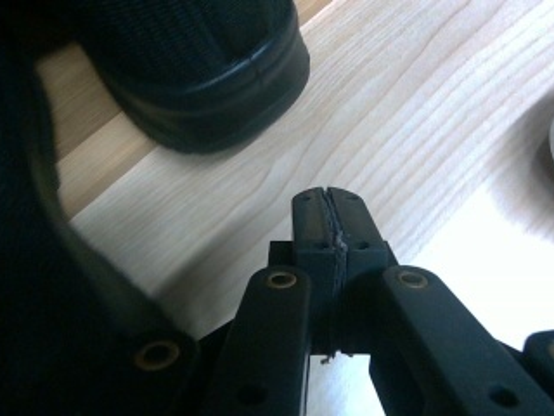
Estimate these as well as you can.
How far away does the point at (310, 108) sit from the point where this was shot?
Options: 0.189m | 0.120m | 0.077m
0.189m
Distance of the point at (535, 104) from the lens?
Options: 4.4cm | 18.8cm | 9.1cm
18.8cm
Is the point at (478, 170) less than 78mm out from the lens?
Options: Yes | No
No
